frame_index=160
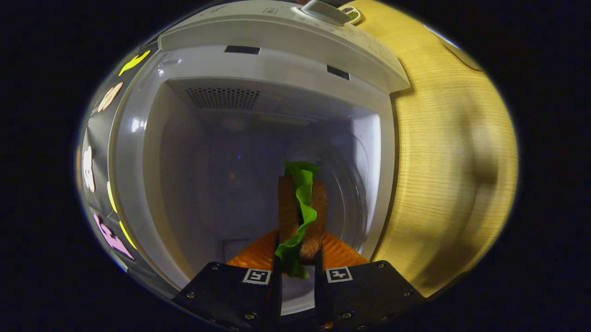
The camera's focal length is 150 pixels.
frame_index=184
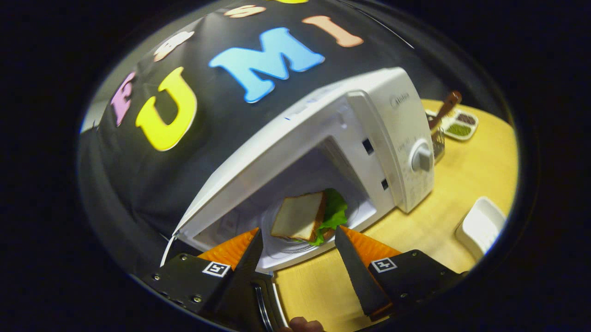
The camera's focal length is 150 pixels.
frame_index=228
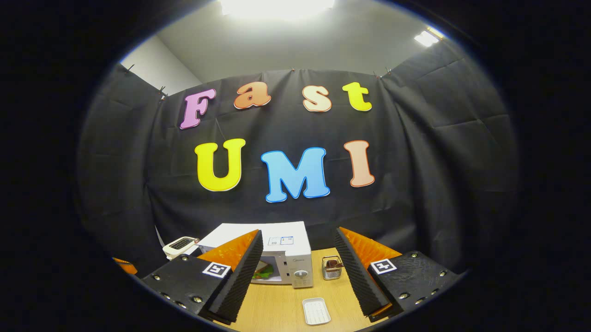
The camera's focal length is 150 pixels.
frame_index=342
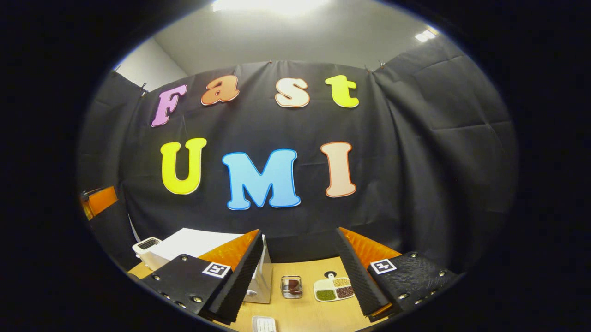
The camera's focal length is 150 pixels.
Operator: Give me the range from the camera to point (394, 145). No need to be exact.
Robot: Approximately 702 millimeters
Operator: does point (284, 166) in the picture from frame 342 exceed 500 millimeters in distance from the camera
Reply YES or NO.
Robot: YES
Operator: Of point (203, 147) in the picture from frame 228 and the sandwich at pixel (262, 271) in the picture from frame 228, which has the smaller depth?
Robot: The sandwich at pixel (262, 271) in the picture from frame 228
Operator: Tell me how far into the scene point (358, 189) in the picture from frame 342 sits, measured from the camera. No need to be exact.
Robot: Approximately 727 millimeters
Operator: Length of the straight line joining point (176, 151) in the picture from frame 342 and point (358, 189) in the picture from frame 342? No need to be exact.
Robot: Approximately 980 millimeters
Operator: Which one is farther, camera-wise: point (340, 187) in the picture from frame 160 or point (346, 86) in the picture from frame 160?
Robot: Point (340, 187) in the picture from frame 160
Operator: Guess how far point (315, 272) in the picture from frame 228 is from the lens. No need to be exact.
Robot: Approximately 501 millimeters
